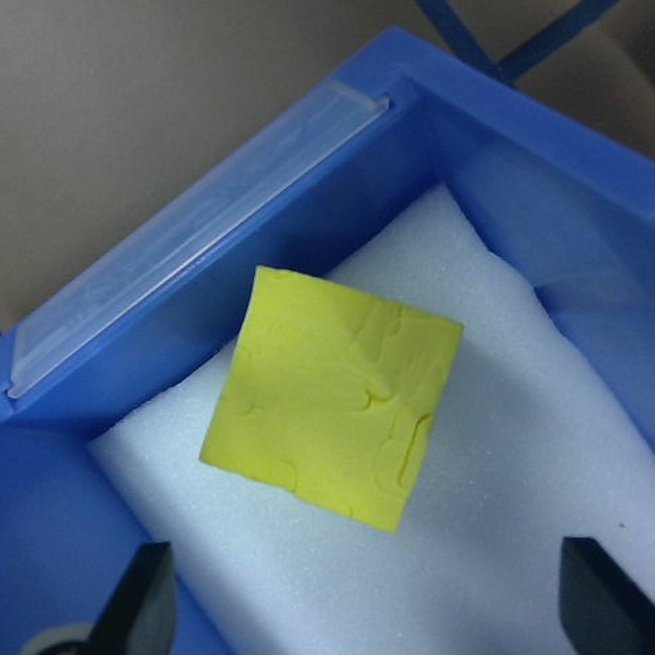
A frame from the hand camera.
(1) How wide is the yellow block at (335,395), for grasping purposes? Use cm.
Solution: Approximately 5.8 cm.
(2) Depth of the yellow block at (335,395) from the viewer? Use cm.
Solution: 17.5 cm or so.
